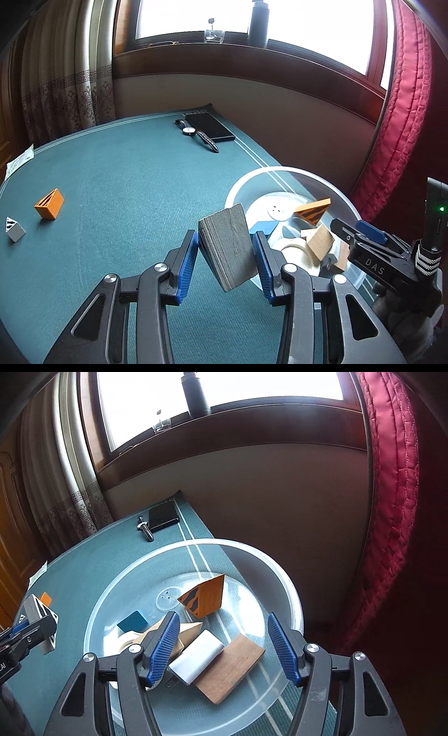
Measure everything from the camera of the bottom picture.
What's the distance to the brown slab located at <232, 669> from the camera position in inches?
4.6
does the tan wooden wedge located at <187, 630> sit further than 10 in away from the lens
No.
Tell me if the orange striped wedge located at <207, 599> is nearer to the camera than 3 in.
No.
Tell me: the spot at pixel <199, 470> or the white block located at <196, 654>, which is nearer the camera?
white block located at <196, 654>
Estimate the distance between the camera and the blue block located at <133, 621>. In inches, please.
6.2
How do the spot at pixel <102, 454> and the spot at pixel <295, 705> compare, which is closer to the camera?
spot at pixel <295, 705>
